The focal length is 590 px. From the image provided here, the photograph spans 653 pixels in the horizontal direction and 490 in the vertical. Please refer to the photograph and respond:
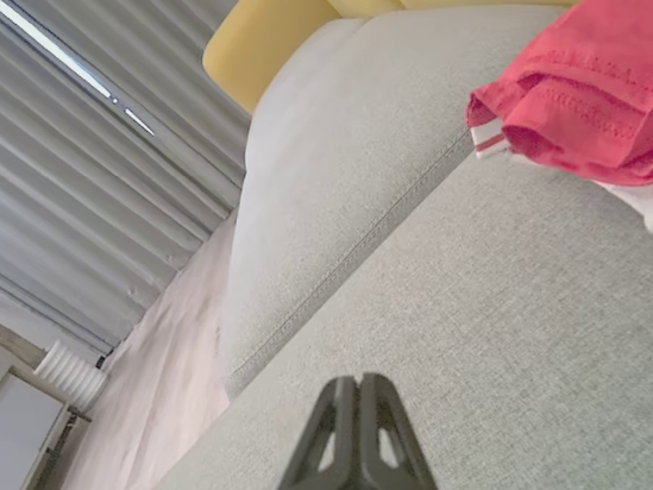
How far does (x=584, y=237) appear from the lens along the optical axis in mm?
235

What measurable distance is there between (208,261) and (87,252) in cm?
100.8

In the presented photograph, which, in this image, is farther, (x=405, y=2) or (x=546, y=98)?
(x=405, y=2)

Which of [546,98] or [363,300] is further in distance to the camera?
[363,300]

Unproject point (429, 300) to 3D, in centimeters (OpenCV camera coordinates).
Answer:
(5.2, 2.8, 29.4)

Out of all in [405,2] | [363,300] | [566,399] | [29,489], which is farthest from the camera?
[29,489]

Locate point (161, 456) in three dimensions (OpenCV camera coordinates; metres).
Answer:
(-0.515, 0.652, 1.757)

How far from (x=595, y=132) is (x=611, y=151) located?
0.033 ft

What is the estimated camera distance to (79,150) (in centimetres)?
365.6

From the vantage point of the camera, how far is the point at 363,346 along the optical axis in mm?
317

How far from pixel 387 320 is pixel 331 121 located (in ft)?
2.03

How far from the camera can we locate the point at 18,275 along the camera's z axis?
12.633 feet

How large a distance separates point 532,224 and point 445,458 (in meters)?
0.12

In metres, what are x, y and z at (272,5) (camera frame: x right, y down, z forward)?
(-0.220, -0.985, 2.655)

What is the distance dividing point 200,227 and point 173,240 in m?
0.20

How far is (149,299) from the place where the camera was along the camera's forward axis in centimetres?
396.1

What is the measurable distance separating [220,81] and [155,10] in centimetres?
95.7

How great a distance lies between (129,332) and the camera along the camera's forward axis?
4011 millimetres

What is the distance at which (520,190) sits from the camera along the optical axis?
0.30 meters

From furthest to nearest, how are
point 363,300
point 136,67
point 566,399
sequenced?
1. point 136,67
2. point 363,300
3. point 566,399

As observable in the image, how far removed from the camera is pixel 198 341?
2303 millimetres

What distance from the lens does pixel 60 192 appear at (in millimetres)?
3722

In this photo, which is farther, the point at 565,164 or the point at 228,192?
the point at 228,192
